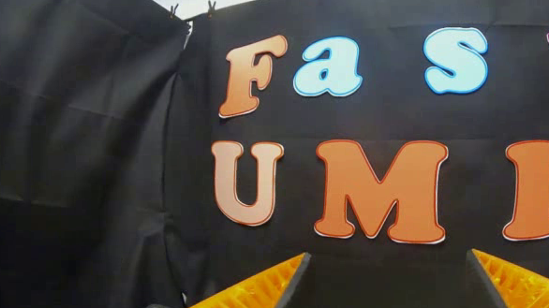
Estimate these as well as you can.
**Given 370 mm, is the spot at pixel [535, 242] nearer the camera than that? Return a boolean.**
false

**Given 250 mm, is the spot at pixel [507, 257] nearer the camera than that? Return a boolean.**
false

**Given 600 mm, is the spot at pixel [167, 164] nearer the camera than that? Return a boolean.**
false

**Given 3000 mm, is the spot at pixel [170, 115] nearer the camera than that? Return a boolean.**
true

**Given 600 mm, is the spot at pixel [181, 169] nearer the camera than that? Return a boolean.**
false

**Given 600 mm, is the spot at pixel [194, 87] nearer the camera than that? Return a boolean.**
false

